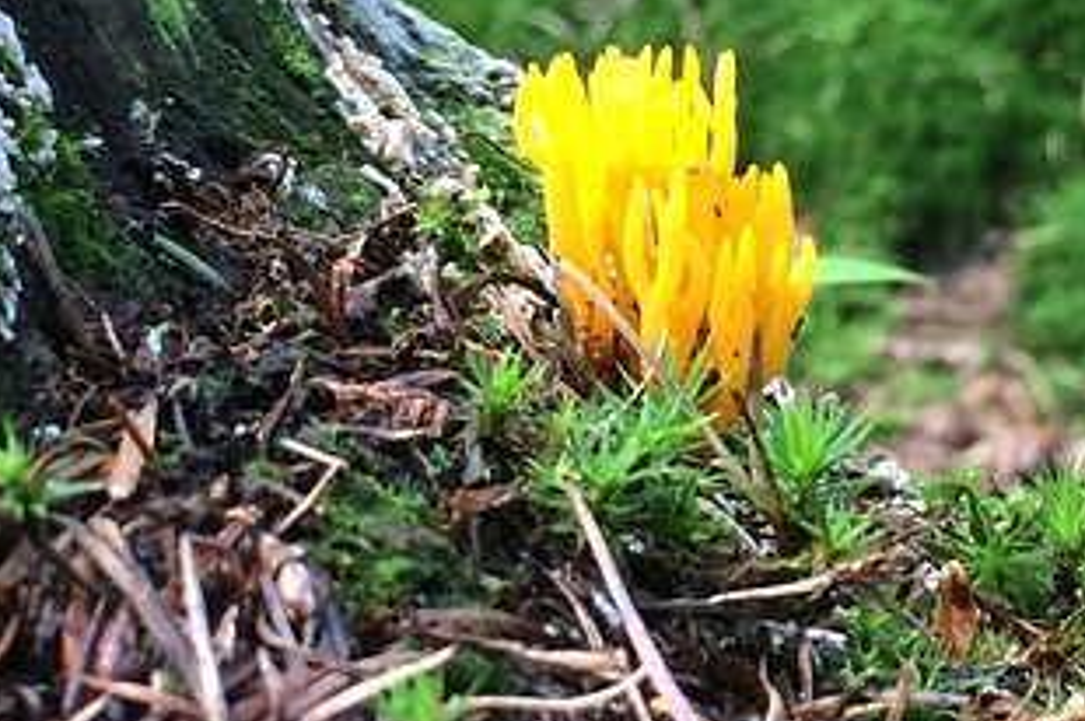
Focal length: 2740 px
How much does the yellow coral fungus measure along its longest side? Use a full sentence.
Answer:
The estimate for the length of the yellow coral fungus is 4.6 centimetres.
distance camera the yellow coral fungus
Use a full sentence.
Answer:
The yellow coral fungus has a depth from the camera of 32.6 centimetres.
